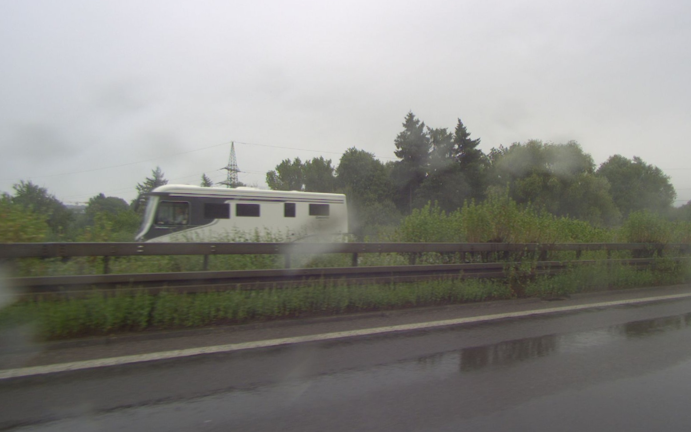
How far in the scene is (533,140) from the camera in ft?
188

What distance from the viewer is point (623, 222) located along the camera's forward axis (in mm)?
12960

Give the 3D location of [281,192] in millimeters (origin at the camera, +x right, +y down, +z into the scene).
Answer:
(-2888, -1001, 20117)

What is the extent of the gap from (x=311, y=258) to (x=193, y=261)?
8.48 ft

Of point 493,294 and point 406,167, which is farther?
point 406,167

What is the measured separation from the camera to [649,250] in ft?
39.4

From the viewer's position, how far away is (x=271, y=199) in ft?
65.5

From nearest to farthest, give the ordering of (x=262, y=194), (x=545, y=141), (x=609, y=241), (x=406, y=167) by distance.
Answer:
1. (x=609, y=241)
2. (x=262, y=194)
3. (x=545, y=141)
4. (x=406, y=167)

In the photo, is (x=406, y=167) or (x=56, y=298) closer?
(x=56, y=298)

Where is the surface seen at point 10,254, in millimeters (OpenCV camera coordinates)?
(-4213, 471, 5831)

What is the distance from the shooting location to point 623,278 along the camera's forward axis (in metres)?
11.1

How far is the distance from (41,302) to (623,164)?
79.9 m

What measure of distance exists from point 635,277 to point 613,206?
51075mm

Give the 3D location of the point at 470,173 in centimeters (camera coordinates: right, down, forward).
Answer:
(1843, -608, 6330)

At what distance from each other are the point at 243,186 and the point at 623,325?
15.1 metres

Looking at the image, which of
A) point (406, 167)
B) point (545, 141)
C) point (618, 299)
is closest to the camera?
point (618, 299)

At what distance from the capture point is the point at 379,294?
7.69 meters

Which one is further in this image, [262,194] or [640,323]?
[262,194]

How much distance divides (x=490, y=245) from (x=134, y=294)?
7.03 m

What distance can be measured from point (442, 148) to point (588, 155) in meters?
19.5

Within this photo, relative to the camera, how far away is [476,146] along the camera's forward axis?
2441 inches

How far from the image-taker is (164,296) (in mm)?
6250

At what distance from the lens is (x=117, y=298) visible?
6.04 meters
